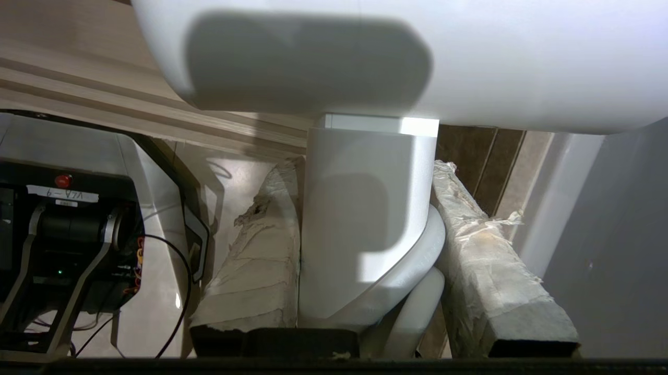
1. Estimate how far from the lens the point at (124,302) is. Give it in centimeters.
79.1
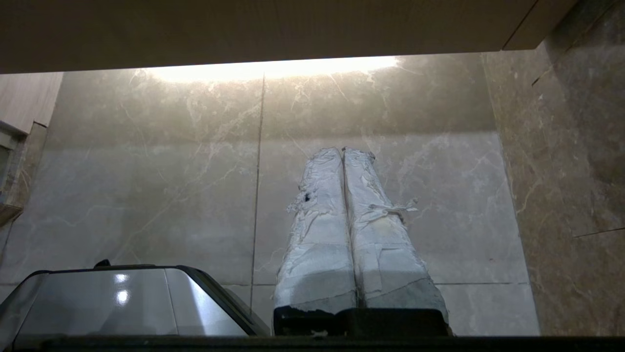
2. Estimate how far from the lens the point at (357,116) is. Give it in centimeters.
76.9
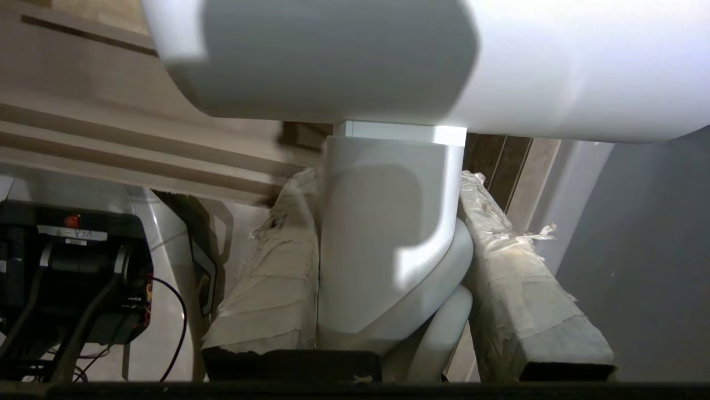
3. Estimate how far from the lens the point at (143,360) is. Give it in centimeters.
85.6
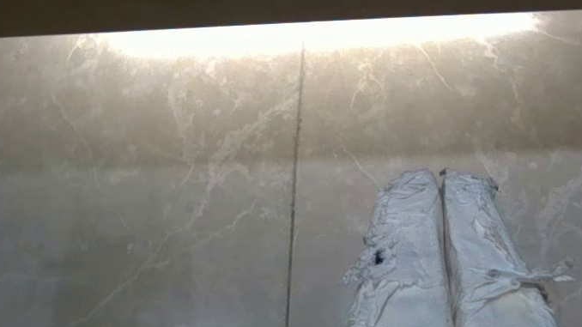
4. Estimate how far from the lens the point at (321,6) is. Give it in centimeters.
59.1
